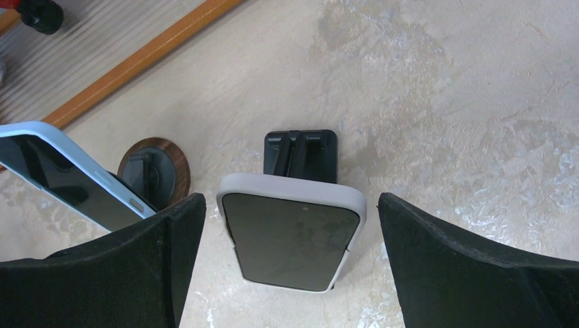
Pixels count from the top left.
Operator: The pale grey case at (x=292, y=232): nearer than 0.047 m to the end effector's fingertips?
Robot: Yes.
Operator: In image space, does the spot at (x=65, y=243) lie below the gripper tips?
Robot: Yes.
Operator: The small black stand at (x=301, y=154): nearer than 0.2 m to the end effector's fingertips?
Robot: Yes.
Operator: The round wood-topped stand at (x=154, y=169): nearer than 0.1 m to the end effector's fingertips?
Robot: No.
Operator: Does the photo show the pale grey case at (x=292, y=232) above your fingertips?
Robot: No.
